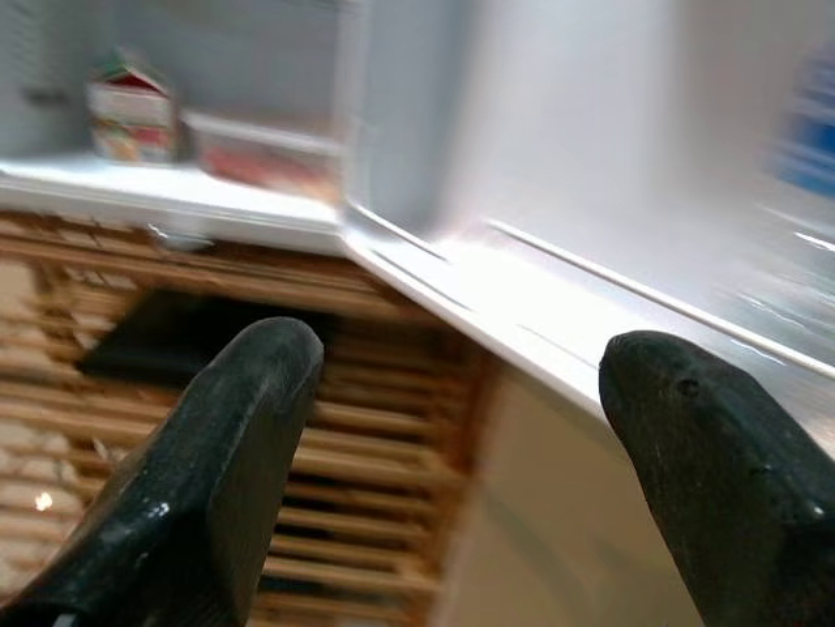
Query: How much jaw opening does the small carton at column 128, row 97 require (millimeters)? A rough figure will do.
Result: 82
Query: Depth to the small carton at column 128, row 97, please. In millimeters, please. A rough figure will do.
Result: 519
